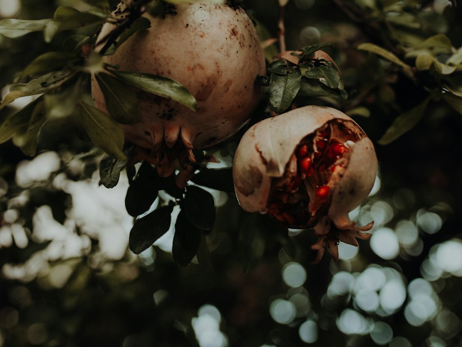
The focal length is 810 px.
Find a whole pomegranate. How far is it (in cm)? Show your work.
Location: (196, 66)
Edge pixels: (135, 143), (245, 13)
Span in pixels = sqrt((245 - 135)**2 + (143 - 13)**2) = 170 px
Actual span ~ 9.2 cm
Depth = focal length * actual span / span in pixels = 810 * 9.2 / 170 = 43.8 cm
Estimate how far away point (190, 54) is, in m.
0.426
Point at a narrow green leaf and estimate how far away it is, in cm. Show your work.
Location: (159, 87)
Edge pixels: (113, 70), (195, 101)
Span in pixels = sqrt((195 - 113)**2 + (101 - 70)**2) = 88 px
Actual span ~ 4.3 cm
Depth = focal length * actual span / span in pixels = 810 * 4.3 / 88 = 39.6 cm
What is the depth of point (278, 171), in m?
0.406
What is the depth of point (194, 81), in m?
0.426
